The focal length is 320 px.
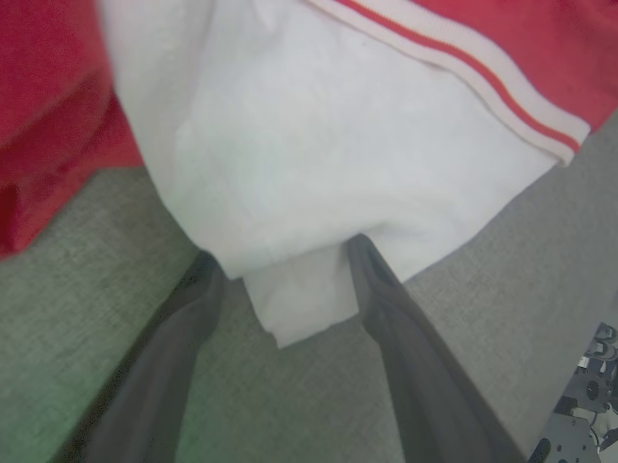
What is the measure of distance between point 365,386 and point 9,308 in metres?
0.094

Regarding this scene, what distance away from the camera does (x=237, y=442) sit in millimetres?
85

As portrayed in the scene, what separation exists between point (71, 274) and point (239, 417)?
5.7 centimetres

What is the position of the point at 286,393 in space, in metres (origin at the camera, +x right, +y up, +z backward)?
(-0.006, -0.045, -0.089)

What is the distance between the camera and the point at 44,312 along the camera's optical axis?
0.069m

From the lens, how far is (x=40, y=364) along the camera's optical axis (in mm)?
68

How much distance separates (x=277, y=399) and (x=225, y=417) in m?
0.014

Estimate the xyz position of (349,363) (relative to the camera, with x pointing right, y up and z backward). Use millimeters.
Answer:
(12, -39, -95)

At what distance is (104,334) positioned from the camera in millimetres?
73

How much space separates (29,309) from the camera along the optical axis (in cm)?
6.8

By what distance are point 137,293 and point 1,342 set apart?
0.096 feet

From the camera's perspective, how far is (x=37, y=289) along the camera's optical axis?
6.9 cm

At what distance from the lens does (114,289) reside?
0.076 m

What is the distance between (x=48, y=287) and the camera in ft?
0.229

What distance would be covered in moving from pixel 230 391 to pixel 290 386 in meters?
0.017

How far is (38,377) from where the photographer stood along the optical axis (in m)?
0.068

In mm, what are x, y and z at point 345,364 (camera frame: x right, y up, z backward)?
(11, -40, -95)
